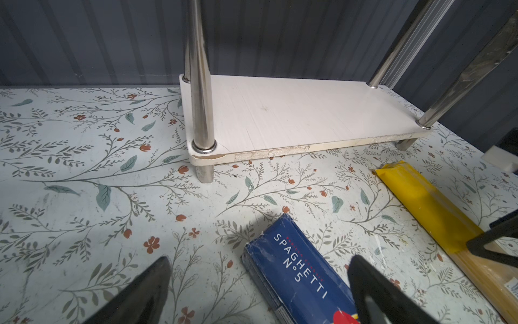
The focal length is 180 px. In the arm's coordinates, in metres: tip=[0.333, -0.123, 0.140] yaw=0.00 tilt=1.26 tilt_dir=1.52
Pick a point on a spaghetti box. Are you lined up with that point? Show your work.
Spaghetti box: at (308, 295)
Spot straight below the gripper: (237, 310)
Gap right in the picture ~ 0.061 m
Gap up in the picture ~ 0.006 m
Picture right, in the arm's axes = (cos(yaw), sin(yaw)) = (cos(0.00), sin(0.00)) = (1.000, 0.000)
Picture up, in the arm's axes = (-sin(yaw), cos(yaw)) = (0.000, 1.000)
Move = gap right * picture right + gap up * picture up = 0.061 * (1.000, 0.000) + 0.006 * (0.000, 1.000) = (0.061, 0.006) m
New position = tip + move = (0.333, -0.123) + (0.061, 0.006) = (0.394, -0.117) m
Distance to move = sqrt(0.061**2 + 0.006**2) = 0.061 m
Lined up (within 0.02 m)? 0.061 >= 0.02, so no
